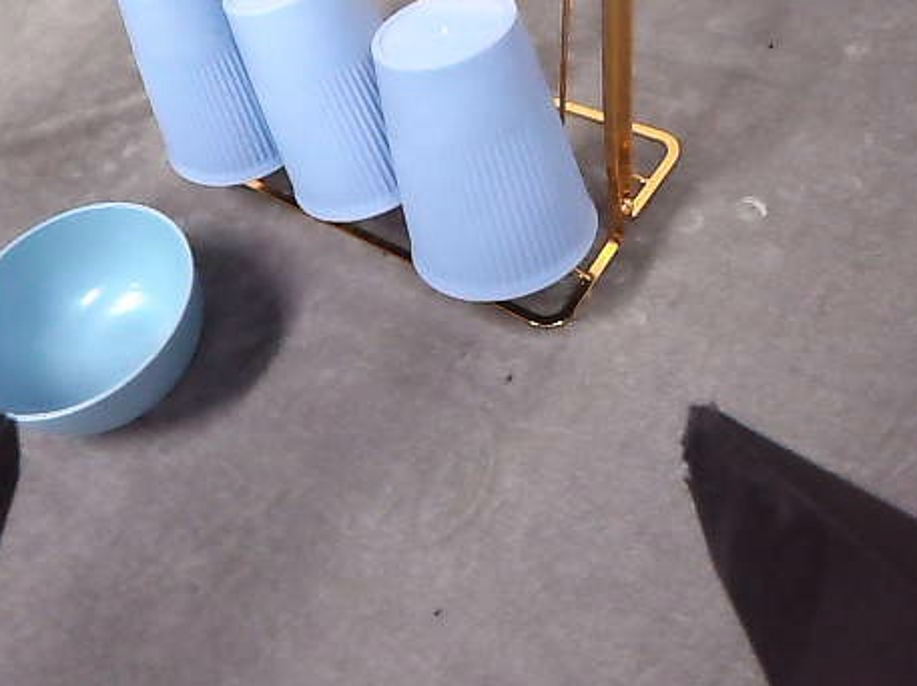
**Please report the distance between the lens and the blue ribbed cup at (502, 215).**
34.6 centimeters.

**How much is the width of the blue ribbed cup at (502, 215)?**
6.5 centimeters.

**I'd like the distance from the camera to the bowl.**
46.4 centimeters.

**Estimate the actual length of the blue ribbed cup at (502, 215).**
12.4 centimeters.

